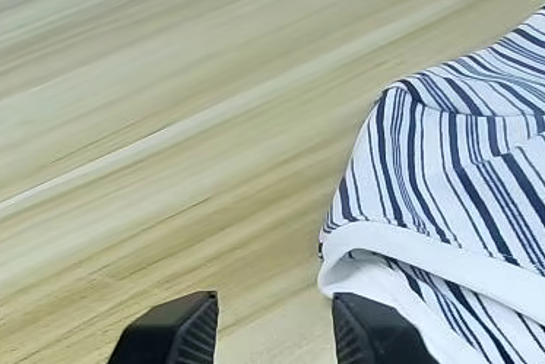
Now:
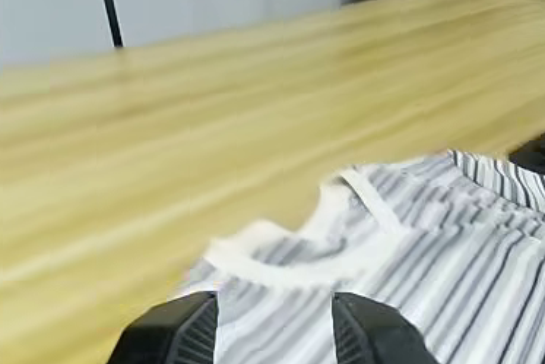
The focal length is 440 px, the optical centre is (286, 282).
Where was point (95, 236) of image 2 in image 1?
[260, 88]
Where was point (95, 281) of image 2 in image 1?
[266, 137]
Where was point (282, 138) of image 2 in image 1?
out of view
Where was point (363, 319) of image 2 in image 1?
on the gripper
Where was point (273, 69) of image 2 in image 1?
out of view
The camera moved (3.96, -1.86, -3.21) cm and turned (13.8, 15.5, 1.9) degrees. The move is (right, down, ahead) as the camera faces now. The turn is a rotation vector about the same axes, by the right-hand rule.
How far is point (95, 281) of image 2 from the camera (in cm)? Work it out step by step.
Same point in image 1: (266, 137)
Lens distortion: small
Corrected for the turn = (266, 137) rotated by (-13.8, -15.5, -1.9) degrees = (143, 247)
Parallax in x = 143 − 95 = 48 px
Pixels from centre = 143 − 286 = -143 px
Depth = (focal length × move right − pixels from centre × move ahead) ÷ parallax = (440 × 3.96 − (-143) × (-3.21)) ÷ 48 = (1742.4 − 459.03) ÷ 48 = 1283.37 ÷ 48 = 26.7 cm
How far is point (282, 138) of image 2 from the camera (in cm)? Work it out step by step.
Same point in image 1: out of view, so can't triangulate
Depth ≈ 44.9 cm
